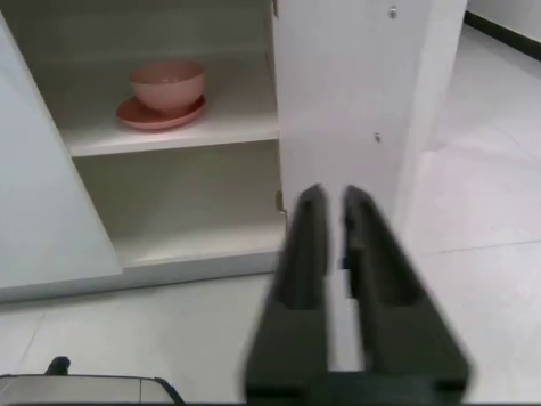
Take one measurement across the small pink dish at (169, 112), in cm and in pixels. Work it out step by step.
True size ≈ 16.1 cm
Endpoints: (116, 114), (203, 112)
Size in the image = √((203 − 116)² + (114 − 112)²) = 87 px
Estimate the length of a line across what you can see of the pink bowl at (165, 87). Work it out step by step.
True size ≈ 12.2 cm
Endpoints: (132, 87), (203, 87)
Size in the image = 203 − 132 = 71 px
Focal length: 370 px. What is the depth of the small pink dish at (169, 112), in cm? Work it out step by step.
Depth = focal length × true size ÷ size in the image = 370 × 16.1 ÷ 87 = 68.5 cm
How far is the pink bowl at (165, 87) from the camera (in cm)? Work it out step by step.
Depth = focal length × true size ÷ size in the image = 370 × 12.2 ÷ 71 = 63.6 cm
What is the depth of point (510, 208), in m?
1.060
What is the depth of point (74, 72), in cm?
87.0
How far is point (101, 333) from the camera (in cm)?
79.1
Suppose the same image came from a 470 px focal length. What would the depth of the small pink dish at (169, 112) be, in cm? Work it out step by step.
Depth = focal length × true size ÷ size in the image = 470 × 16.1 ÷ 87 = 87.0 cm
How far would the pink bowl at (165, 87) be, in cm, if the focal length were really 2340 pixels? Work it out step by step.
Depth = focal length × true size ÷ size in the image = 2340 × 12.2 ÷ 71 = 402.1 cm
